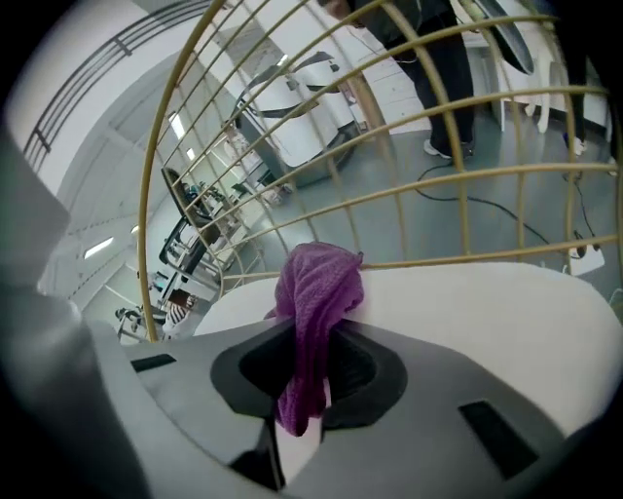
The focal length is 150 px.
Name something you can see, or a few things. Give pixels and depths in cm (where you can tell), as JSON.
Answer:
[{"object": "round white seat", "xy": [505, 313]}, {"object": "purple cloth", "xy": [316, 302], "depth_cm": 9.1}]

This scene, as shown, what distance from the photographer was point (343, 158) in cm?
123.8

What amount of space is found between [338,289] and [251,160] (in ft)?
7.106

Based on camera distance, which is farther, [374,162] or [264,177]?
[264,177]

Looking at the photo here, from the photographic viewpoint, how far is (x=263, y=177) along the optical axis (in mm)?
1849

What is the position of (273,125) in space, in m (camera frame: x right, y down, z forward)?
(-0.321, -0.959, 0.979)

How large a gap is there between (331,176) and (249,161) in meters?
1.182

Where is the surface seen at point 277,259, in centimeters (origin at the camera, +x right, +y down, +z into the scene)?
(-26.7, 12.0, 110.6)

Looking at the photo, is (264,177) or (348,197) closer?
(348,197)

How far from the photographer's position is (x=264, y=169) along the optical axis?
1813 millimetres

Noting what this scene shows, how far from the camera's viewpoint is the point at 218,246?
1.783 metres

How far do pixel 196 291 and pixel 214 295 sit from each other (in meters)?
0.198

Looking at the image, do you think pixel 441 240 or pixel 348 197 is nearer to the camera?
pixel 441 240

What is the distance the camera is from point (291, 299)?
113 millimetres

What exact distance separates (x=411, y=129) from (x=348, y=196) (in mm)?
899

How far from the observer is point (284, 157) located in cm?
120.5

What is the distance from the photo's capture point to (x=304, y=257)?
113 mm

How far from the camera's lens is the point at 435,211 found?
0.551m
